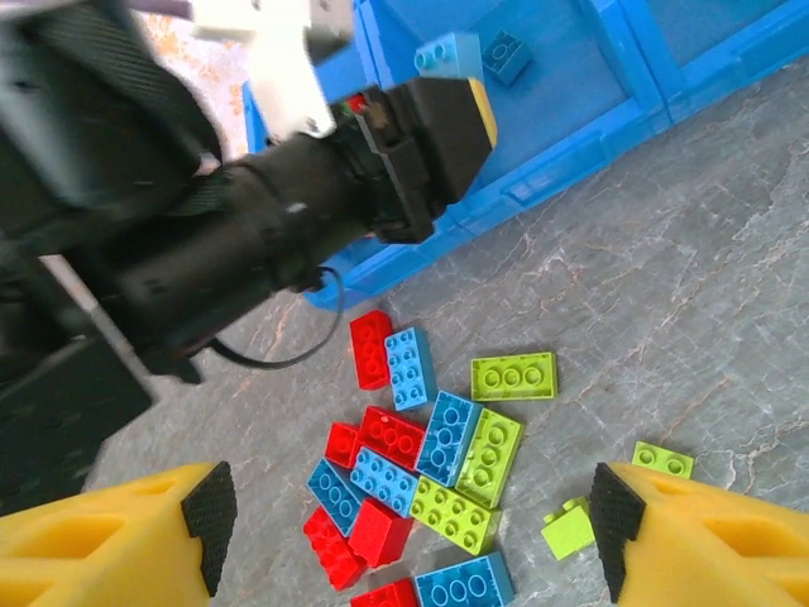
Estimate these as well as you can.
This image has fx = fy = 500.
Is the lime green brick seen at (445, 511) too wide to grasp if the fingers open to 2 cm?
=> yes
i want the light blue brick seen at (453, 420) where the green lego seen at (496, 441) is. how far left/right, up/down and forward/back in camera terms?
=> 3.0 cm to the right, then 1.1 cm down, then 1.8 cm back
